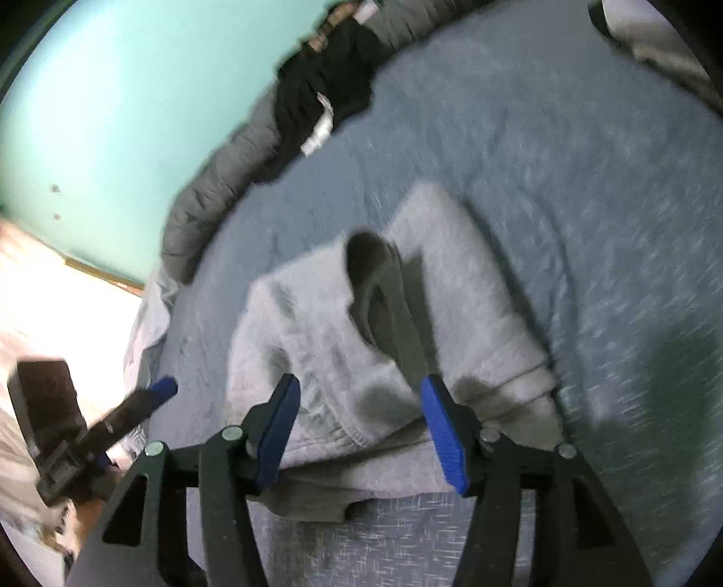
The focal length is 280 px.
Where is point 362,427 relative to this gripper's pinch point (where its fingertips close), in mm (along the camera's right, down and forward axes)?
(0, 29, 13)

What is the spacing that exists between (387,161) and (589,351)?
0.324 meters

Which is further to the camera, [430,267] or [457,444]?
[430,267]

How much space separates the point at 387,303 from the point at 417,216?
0.076 meters

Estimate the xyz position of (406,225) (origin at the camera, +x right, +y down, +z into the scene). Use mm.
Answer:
(36, -64, 209)

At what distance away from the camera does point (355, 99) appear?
520 mm

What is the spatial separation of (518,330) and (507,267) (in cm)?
6.7

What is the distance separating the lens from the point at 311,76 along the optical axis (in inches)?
20.74

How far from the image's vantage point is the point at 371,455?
0.544ft

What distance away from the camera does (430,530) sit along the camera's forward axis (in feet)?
0.446

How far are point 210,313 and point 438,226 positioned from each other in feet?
2.120

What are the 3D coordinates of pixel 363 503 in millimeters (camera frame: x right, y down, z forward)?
(3, 157, 181)

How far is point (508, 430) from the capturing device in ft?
0.382

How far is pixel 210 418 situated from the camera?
447mm

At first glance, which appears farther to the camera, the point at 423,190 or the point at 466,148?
the point at 466,148

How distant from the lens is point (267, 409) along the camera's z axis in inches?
3.60

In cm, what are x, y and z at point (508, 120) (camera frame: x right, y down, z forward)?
(15.7, -19.8, 21.0)

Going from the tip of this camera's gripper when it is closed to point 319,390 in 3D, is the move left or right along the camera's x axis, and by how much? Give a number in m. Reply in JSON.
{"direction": "left", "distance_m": 0.026}

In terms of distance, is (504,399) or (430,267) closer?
(504,399)

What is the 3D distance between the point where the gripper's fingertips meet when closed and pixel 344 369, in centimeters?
3.1

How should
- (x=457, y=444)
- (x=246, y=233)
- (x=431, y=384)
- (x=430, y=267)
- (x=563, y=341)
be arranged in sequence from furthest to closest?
(x=246, y=233), (x=430, y=267), (x=563, y=341), (x=431, y=384), (x=457, y=444)

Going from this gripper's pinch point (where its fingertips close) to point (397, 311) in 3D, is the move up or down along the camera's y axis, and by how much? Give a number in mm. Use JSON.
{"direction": "up", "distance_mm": 34}

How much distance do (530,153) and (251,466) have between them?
0.933ft

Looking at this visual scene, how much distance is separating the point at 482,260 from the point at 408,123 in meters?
0.307

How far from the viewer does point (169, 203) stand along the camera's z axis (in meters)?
1.166

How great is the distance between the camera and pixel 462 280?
0.512ft

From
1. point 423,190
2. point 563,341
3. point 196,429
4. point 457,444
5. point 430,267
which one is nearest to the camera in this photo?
point 457,444
